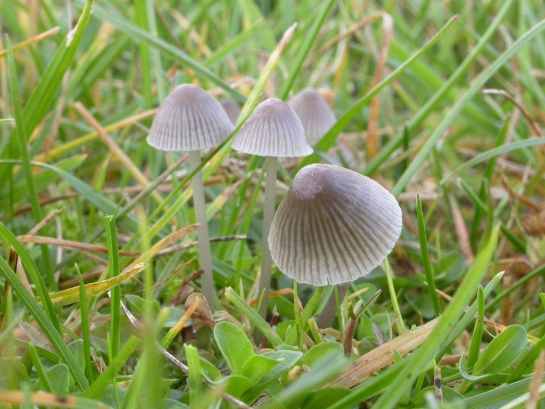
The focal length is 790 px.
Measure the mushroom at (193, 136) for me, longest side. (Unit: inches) 1.6 inches.
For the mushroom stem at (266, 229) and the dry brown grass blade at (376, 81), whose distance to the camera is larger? The dry brown grass blade.
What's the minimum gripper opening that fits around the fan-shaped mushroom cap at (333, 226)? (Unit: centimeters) 2.3 centimeters.
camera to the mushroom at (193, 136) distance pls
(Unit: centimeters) 14.6 centimeters.
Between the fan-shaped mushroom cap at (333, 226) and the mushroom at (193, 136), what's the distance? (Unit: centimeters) 3.3 centimeters.
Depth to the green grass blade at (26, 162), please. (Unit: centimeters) 15.0 centimeters.
